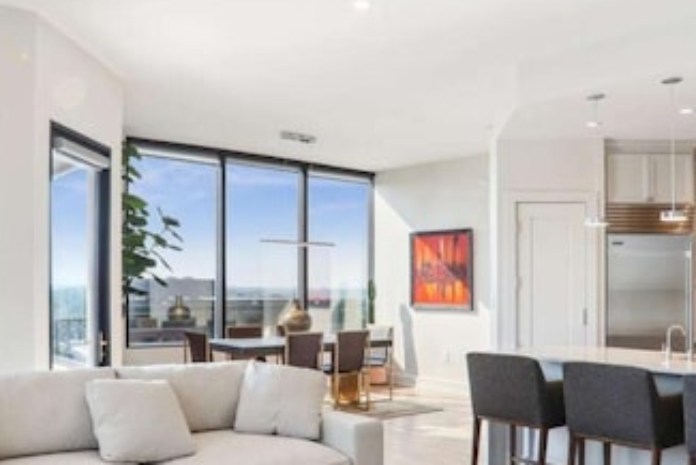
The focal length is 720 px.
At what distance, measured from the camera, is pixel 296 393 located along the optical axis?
3888mm

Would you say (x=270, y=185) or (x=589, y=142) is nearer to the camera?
(x=589, y=142)

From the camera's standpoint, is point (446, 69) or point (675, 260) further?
point (675, 260)

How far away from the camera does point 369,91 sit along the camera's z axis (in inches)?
244

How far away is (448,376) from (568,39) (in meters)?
5.09

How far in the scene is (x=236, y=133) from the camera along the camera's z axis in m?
7.81

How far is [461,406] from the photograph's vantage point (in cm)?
783

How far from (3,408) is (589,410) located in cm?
304

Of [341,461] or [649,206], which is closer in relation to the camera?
[341,461]

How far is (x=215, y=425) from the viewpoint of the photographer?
3.93m

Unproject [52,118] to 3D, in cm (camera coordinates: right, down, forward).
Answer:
(-195, -74, 472)

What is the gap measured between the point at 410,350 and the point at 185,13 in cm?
607

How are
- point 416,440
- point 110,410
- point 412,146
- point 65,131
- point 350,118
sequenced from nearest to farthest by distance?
point 110,410 → point 65,131 → point 416,440 → point 350,118 → point 412,146

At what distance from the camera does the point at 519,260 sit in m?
6.51

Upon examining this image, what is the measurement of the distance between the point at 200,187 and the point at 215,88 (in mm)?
2479

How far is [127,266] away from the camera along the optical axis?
640 centimetres

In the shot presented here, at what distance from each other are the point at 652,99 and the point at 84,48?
4.02 metres

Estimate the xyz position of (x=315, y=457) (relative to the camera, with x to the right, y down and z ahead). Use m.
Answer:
(-0.16, 1.12, 3.51)

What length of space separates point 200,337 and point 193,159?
7.66 feet

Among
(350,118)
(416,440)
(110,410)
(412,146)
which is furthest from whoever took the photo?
(412,146)

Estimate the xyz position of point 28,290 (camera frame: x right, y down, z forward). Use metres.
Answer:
(-1.98, 0.36, 4.36)

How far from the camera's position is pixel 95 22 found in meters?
4.63

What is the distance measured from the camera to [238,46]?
506 centimetres
